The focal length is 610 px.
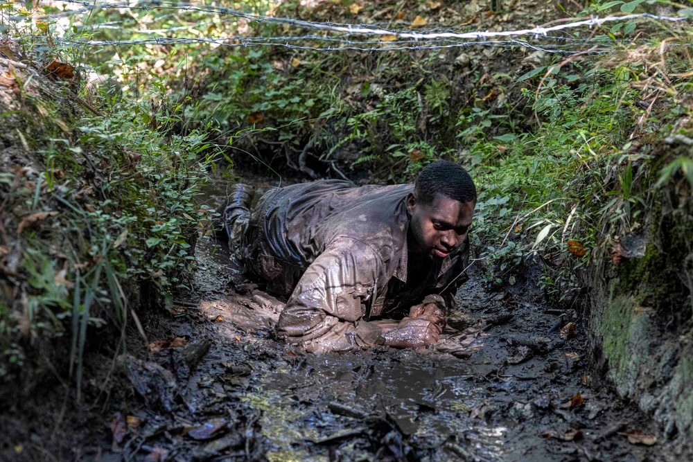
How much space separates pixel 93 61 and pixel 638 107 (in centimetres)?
571

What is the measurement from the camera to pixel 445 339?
435cm

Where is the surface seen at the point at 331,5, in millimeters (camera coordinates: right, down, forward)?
(-222, -3364, 9023)

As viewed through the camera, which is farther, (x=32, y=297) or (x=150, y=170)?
(x=150, y=170)

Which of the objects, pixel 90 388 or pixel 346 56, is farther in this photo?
pixel 346 56

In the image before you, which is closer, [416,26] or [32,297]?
[32,297]

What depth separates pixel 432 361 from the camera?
3.96 m

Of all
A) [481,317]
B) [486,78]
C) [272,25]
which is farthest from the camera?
[272,25]

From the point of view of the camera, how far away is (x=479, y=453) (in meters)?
2.92

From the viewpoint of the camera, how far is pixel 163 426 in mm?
2879

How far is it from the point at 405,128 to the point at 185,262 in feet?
12.3

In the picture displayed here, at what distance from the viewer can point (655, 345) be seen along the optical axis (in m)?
2.95

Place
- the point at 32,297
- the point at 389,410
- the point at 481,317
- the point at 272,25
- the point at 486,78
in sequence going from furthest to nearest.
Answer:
the point at 272,25
the point at 486,78
the point at 481,317
the point at 389,410
the point at 32,297

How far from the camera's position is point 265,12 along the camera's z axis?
9617mm

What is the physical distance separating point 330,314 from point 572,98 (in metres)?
2.91

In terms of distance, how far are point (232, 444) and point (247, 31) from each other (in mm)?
7861

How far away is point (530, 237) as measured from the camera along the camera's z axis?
5.15 m

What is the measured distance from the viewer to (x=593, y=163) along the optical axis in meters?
4.00

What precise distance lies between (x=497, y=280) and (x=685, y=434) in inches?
103

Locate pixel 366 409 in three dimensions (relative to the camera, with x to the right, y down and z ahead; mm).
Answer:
(110, 961, 3256)

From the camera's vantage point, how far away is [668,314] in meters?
2.94

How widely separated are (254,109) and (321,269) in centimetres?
482

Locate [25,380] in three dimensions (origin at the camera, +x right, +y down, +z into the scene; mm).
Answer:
(-1278, 597, 2416)
